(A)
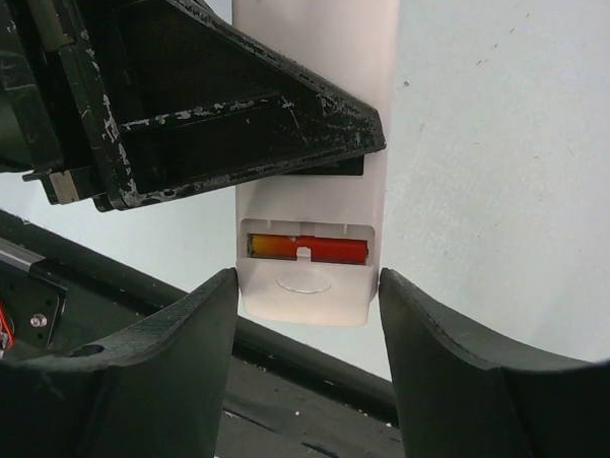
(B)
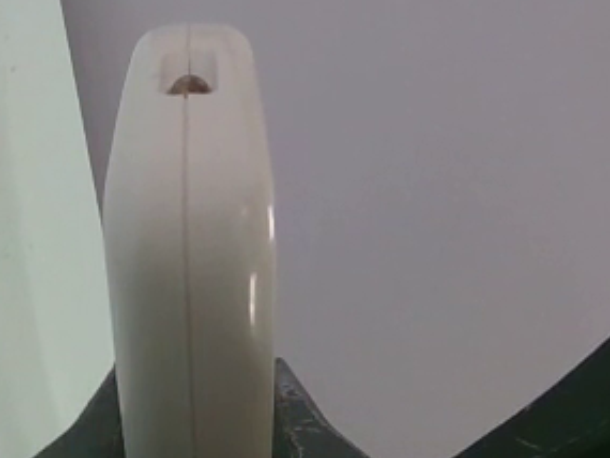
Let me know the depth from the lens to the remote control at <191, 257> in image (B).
around 3.1 in

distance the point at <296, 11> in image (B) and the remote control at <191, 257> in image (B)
around 26.3 in

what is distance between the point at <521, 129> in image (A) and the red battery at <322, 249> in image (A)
around 9.9 in

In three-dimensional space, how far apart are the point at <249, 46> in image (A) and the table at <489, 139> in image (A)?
around 10.2 in

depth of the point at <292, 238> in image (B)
around 29.7 in

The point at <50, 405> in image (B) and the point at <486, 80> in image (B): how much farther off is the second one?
around 7.6 in

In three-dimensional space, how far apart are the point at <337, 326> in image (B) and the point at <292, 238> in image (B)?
around 3.5 in

